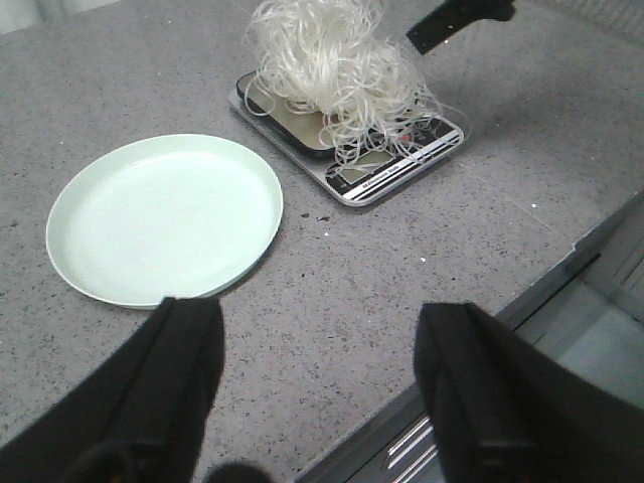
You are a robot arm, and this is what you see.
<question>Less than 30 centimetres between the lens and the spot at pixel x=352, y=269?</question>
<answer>no</answer>
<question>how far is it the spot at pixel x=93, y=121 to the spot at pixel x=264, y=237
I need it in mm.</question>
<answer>249 millimetres</answer>
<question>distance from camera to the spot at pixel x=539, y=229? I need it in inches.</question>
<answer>16.2 inches</answer>
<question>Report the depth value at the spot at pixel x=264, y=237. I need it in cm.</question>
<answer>39.2 centimetres</answer>
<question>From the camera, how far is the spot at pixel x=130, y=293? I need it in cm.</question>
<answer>35.7 centimetres</answer>
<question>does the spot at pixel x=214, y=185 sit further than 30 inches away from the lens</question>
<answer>no</answer>
